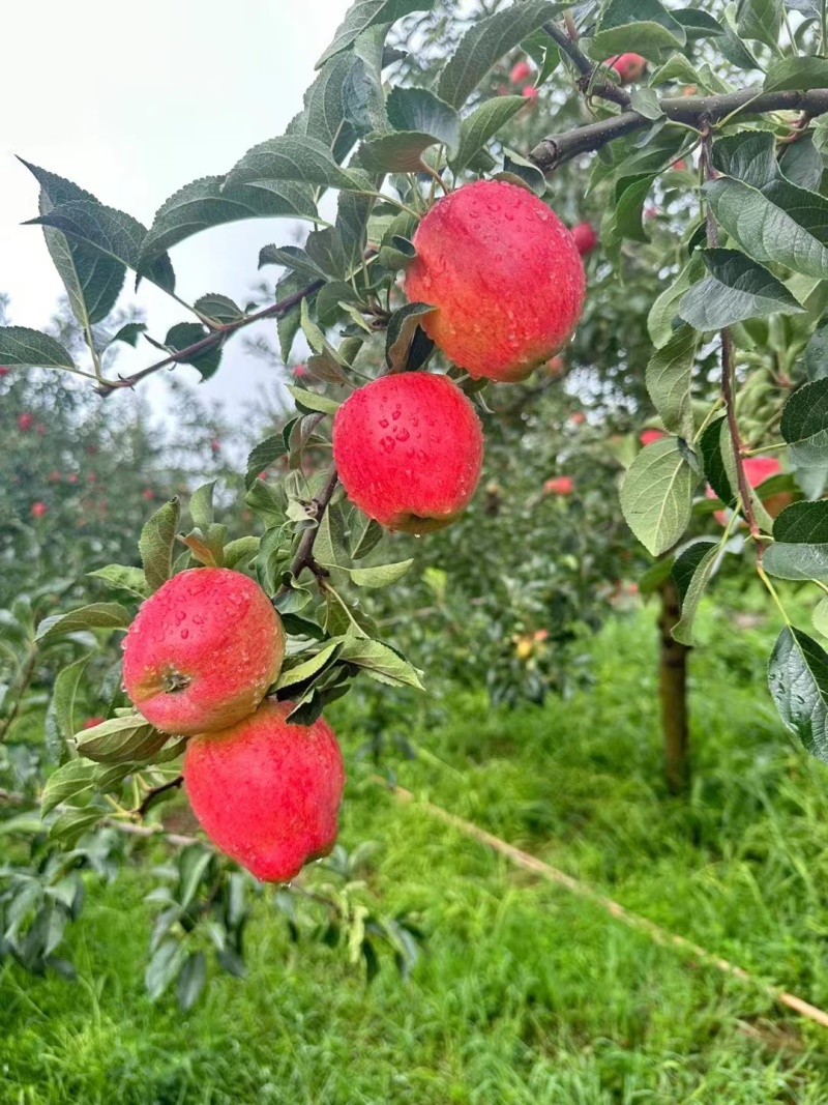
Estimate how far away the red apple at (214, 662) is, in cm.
52.8
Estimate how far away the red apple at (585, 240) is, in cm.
168.8
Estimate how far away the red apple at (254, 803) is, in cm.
57.0
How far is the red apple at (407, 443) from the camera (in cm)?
52.7
